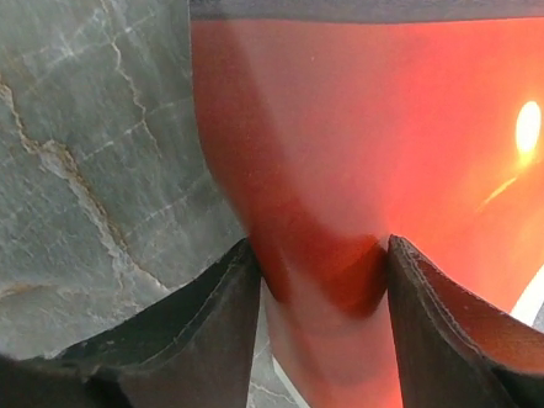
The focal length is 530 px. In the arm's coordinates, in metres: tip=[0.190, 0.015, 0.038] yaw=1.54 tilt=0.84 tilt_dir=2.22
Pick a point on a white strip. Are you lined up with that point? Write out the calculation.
White strip: at (531, 301)
Where the gripper would land, going straight down: (288, 226)
Error right in the picture ~ 0.152 m
Error up in the picture ~ -0.093 m
Picture right, in the arm's axes = (cos(yaw), sin(yaw)) = (cos(1.54), sin(1.54)) = (0.031, 1.000)
Picture up, in the arm's axes = (-sin(yaw), cos(yaw)) = (-1.000, 0.031)
Move = error right * picture right + error up * picture up = 0.152 * (0.031, 1.000) + (-0.093) * (-1.000, 0.031) = (0.098, 0.149) m
New position = tip + move = (0.190, 0.015) + (0.098, 0.149) = (0.288, 0.164) m
Length of the move = sqrt(0.098**2 + 0.149**2) = 0.178 m
Lined up (within 0.02 m)? 0.178 >= 0.02, so no
